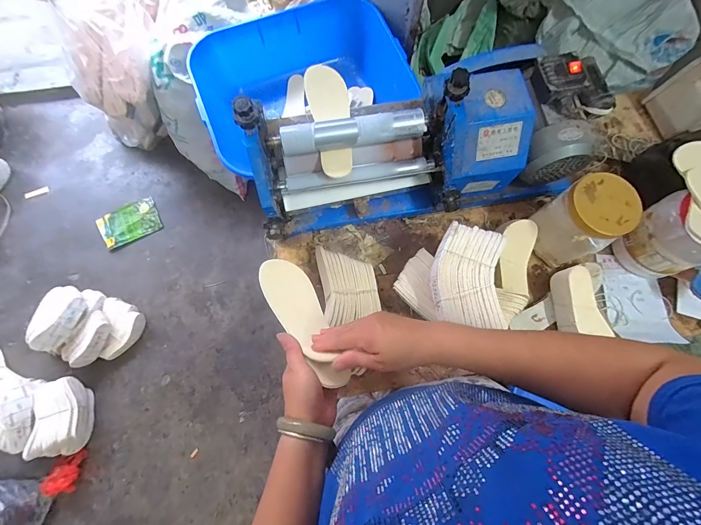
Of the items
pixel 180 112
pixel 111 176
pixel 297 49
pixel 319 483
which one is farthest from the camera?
pixel 111 176

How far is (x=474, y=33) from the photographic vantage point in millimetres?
1438

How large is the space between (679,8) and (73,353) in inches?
94.99

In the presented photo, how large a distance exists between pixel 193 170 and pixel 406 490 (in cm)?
162.1

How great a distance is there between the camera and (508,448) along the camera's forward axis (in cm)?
20.1

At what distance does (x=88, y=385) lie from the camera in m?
1.32

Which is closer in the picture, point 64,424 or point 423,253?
point 423,253

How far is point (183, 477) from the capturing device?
49.57 inches

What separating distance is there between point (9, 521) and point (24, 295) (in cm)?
84.9

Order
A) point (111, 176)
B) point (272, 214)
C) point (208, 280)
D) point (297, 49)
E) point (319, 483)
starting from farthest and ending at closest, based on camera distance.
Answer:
point (111, 176)
point (208, 280)
point (297, 49)
point (272, 214)
point (319, 483)

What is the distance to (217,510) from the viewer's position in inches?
47.74

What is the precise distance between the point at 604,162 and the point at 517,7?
2.929 ft

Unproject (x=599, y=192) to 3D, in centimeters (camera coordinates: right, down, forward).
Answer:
(43.5, -12.3, 58.6)

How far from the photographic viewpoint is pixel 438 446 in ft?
0.87

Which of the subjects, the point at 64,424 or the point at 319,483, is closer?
the point at 319,483

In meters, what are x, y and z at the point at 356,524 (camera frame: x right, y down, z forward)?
(0.004, 0.181, 0.232)

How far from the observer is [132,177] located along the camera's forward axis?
1575 mm

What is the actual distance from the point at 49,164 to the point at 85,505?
1.49 meters

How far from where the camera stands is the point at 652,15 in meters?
1.06

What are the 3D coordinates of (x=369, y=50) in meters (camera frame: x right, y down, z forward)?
(0.061, -0.682, 1.081)

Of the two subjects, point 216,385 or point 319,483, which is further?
point 216,385

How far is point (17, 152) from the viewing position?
1608mm

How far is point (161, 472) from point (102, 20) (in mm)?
1624
